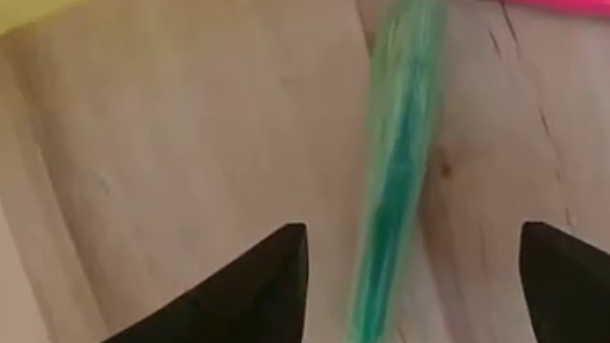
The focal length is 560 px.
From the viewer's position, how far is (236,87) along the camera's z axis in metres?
0.128

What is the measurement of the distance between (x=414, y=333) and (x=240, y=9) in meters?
0.085

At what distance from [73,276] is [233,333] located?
87mm

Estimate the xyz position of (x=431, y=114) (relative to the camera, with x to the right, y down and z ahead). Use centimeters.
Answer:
(2.8, -1.3, 12.0)

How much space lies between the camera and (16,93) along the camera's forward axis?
13.4 cm

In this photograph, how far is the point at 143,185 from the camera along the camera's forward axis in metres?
0.134

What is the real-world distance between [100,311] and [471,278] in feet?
0.290

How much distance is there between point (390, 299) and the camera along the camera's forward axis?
0.421 feet

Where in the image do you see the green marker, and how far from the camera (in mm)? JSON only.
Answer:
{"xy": [395, 168], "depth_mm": 118}

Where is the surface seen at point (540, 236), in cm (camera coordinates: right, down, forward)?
(4.1, 1.1, 9.4)

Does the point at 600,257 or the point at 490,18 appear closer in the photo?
the point at 600,257

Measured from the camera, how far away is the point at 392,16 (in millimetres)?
120

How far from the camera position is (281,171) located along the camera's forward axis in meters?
0.130

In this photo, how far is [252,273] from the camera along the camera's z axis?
83 mm

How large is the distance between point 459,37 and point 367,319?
6.7 cm

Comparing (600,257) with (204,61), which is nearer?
(600,257)

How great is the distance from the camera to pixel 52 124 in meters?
0.134
